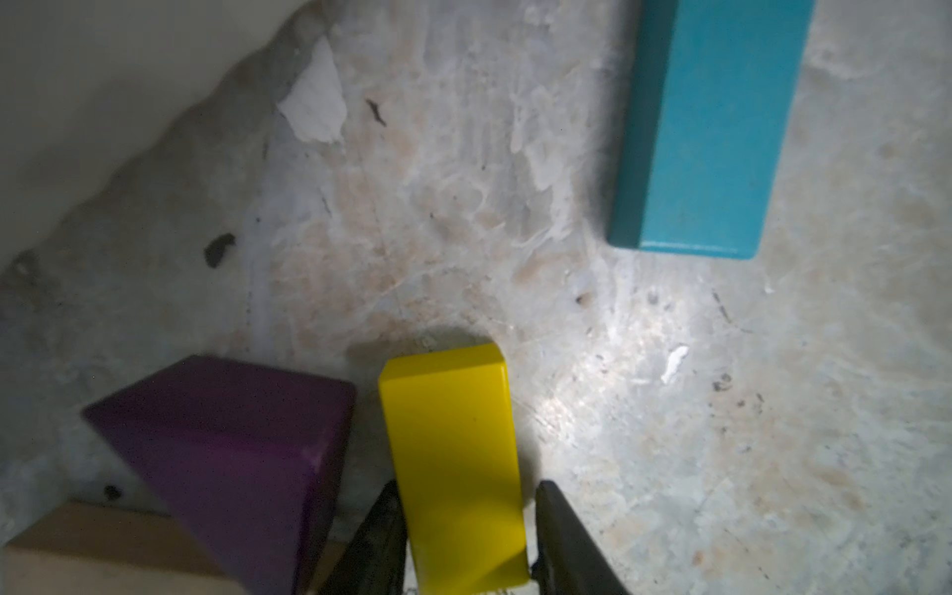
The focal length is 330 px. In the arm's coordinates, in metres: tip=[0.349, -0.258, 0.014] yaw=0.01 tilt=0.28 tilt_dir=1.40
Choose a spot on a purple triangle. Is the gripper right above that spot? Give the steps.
Purple triangle: at (229, 432)
Going straight down, the gripper lands at: (470, 492)
Offset right in the picture ≈ -0.046 m
Offset up in the picture ≈ 0.033 m
Picture right, in the arm's axes = (cos(yaw), sin(yaw)) = (cos(0.01), sin(0.01)) = (1.000, 0.010)
Picture up, in the arm's axes = (-sin(yaw), cos(yaw)) = (-0.010, 1.000)
Move = offset right × picture right + offset up × picture up = -0.046 × (1.000, 0.010) + 0.033 × (-0.010, 1.000) = (-0.046, 0.033) m
New position = tip + move = (0.349, -0.258) + (-0.046, 0.033) = (0.303, -0.225) m
Distance to move = √((-0.046)² + 0.033²) = 0.057 m
Lined up (within 0.02 m)? 0.057 ≥ 0.02, so no
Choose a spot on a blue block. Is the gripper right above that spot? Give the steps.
Blue block: at (719, 54)
Going straight down, the gripper lands at: (470, 492)
Offset right in the picture ≈ 0.051 m
Offset up in the picture ≈ 0.100 m
Picture right, in the arm's axes = (cos(yaw), sin(yaw)) = (cos(0.01), sin(0.01)) = (1.000, 0.010)
Picture up, in the arm's axes = (-sin(yaw), cos(yaw)) = (-0.010, 1.000)
Move = offset right × picture right + offset up × picture up = 0.051 × (1.000, 0.010) + 0.100 × (-0.010, 1.000) = (0.050, 0.101) m
New position = tip + move = (0.349, -0.258) + (0.050, 0.101) = (0.399, -0.157) m
Distance to move = √(0.050² + 0.101²) = 0.113 m
Lined up (within 0.02 m)? 0.113 ≥ 0.02, so no
